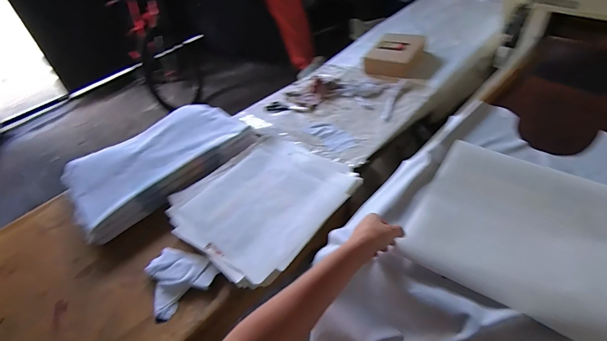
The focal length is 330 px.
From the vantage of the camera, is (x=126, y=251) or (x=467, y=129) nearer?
(x=467, y=129)

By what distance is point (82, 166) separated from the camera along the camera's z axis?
3.531ft

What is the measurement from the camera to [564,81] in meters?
0.91

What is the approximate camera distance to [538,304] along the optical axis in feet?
1.57

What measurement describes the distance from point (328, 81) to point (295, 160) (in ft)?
1.95

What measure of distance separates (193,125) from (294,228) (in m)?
0.61

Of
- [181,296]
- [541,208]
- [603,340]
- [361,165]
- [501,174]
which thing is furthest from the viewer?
[361,165]

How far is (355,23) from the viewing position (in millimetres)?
2200

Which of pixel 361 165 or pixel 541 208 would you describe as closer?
pixel 541 208

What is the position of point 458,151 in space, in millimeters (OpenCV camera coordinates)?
(340, -42, 730)

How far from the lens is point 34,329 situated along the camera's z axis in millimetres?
777

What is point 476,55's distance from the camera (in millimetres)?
1428

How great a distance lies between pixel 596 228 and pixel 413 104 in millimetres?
781

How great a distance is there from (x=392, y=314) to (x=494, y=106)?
593mm

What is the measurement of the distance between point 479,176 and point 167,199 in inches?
32.32

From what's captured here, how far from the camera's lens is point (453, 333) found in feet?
1.58

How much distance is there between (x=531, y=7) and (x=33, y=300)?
168.4 centimetres

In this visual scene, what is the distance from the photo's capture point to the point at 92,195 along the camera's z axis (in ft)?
3.30

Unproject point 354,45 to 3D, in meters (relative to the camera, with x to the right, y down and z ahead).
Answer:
(0.264, -0.654, 1.731)

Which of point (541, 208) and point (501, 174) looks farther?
point (501, 174)

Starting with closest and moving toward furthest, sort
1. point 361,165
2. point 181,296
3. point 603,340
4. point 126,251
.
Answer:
point 603,340 → point 181,296 → point 126,251 → point 361,165

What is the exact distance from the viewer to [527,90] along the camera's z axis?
87.1cm

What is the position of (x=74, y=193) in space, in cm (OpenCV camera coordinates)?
(-70.3, 7.0, 101.9)
